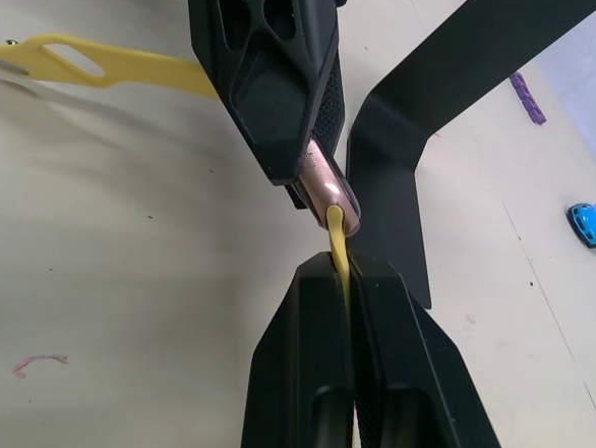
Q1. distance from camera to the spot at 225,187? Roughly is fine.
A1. 16cm

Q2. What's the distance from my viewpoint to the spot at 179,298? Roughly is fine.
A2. 12cm

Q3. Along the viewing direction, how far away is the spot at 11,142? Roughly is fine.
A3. 12cm

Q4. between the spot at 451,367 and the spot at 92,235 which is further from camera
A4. The spot at 92,235

